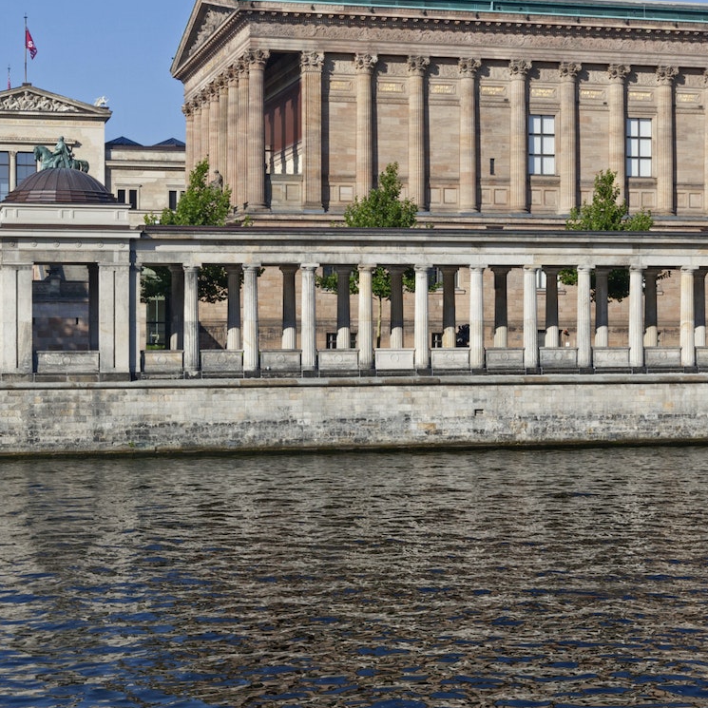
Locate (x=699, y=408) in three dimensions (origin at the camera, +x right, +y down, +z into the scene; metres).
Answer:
(15.16, 2.37, 66.06)

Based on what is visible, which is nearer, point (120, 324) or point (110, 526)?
point (110, 526)

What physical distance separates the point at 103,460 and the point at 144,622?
103 feet

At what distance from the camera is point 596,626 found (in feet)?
89.9

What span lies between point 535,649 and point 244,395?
122 ft

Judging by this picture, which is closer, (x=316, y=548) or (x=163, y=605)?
(x=163, y=605)

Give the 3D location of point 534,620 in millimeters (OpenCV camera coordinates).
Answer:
(3357, 4946, 28065)

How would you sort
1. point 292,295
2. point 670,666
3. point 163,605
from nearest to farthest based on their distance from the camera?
point 670,666, point 163,605, point 292,295

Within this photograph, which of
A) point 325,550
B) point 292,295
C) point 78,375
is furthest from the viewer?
point 292,295

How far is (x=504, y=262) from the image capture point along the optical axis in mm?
68818

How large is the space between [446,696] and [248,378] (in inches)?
1605

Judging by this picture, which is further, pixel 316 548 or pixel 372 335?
pixel 372 335

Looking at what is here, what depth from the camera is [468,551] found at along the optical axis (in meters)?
36.0

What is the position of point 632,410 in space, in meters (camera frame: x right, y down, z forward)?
(12.09, 2.43, 65.44)

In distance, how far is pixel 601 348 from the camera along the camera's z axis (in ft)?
228

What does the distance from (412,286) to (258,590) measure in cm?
4647

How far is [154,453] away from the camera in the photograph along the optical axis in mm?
60503

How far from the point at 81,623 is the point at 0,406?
3312 cm

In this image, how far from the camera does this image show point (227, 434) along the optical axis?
61427mm

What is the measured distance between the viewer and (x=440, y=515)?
42422 millimetres

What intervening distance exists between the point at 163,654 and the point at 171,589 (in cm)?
580

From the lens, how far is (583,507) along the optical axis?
43.6 meters

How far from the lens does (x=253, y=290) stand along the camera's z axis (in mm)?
65983
